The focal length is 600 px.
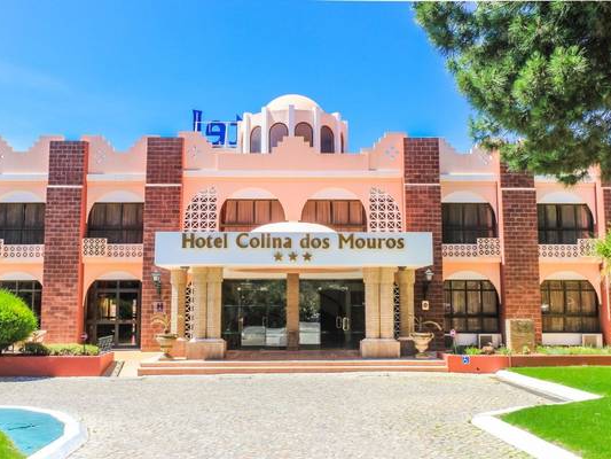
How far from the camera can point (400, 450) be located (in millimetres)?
8952

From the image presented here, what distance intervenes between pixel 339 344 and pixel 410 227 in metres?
5.55

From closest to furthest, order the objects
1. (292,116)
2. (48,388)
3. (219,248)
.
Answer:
(48,388) → (219,248) → (292,116)

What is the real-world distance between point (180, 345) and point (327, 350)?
17.9ft

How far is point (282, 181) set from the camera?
25.0 metres

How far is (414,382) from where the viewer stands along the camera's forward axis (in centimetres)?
1661

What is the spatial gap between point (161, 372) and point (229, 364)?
216cm

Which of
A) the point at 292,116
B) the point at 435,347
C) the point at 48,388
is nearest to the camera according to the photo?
the point at 48,388

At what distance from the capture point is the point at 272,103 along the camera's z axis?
33.0 m

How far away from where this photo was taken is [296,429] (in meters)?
10.4

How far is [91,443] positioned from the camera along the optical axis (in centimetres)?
950

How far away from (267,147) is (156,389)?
1723 centimetres

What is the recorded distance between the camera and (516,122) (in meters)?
8.94

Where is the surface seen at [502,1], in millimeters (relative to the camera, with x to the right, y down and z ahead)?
(2881, -3325, 8717)

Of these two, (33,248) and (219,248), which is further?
(33,248)

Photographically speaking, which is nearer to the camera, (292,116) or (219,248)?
(219,248)

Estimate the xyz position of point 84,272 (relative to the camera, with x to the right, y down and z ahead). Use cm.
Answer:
(-929, 180, 2496)

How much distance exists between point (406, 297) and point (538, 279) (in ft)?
20.3

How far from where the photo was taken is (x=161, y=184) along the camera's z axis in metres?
24.6

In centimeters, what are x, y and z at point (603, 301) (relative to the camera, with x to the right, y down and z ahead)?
(1253, 301, 2509)

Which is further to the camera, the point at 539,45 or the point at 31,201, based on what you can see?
the point at 31,201

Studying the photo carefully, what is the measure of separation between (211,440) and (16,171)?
20206 millimetres

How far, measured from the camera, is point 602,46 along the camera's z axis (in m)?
8.31
